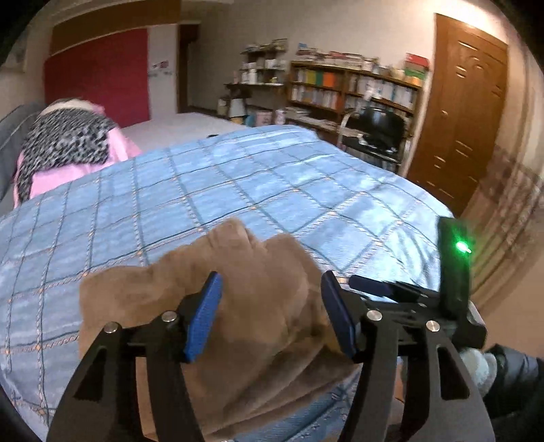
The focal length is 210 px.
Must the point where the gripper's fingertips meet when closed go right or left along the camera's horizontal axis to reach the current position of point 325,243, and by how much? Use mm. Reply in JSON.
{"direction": "right", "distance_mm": 105}

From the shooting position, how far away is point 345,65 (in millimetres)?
1648

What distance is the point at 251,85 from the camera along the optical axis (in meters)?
2.63

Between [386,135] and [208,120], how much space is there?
69.45 inches

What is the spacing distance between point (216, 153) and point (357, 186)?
47.2 centimetres

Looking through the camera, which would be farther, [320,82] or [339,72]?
[320,82]

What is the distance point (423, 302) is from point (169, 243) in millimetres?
391

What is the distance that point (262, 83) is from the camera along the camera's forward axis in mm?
2587

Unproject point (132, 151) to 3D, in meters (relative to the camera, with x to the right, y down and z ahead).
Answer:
(-0.958, -0.503, 1.164)

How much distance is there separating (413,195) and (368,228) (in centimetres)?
26.1

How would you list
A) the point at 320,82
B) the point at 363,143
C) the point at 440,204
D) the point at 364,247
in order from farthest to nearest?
1. the point at 320,82
2. the point at 363,143
3. the point at 440,204
4. the point at 364,247

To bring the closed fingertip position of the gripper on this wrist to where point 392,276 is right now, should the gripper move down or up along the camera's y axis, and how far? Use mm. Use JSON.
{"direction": "down", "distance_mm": 56}

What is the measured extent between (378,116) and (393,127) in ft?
0.54

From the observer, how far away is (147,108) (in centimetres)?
254.7

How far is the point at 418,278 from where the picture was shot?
0.31m

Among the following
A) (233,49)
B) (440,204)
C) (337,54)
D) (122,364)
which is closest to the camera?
(122,364)

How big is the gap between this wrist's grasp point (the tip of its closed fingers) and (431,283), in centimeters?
36.2

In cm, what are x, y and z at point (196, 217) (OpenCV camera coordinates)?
(-15.5, -1.4, 42.6)

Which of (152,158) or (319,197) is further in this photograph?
(152,158)

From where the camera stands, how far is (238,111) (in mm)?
3293

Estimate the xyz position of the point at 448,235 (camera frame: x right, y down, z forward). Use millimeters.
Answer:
(141, 9, 119)

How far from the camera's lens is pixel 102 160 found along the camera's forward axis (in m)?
0.76

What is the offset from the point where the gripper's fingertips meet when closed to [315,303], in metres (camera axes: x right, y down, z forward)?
(0.046, 0.045, 0.063)

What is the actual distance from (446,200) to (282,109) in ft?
7.56

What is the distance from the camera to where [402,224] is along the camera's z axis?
411mm

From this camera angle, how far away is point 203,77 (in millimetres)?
3583

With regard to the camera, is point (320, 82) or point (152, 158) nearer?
point (152, 158)
